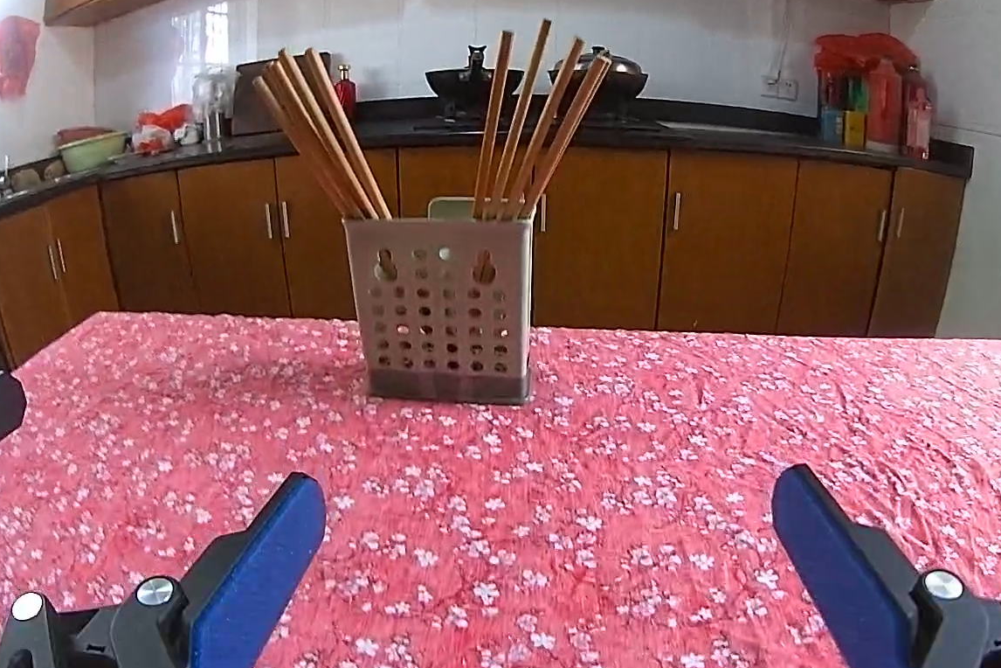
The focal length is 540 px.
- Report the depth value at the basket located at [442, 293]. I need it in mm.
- Approximately 376 millimetres.
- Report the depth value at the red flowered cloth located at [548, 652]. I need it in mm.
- Approximately 211 millimetres.
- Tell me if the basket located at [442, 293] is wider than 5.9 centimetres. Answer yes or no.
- Yes.
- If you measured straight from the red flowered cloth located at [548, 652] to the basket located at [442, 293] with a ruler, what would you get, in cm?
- Approximately 24.8 centimetres.
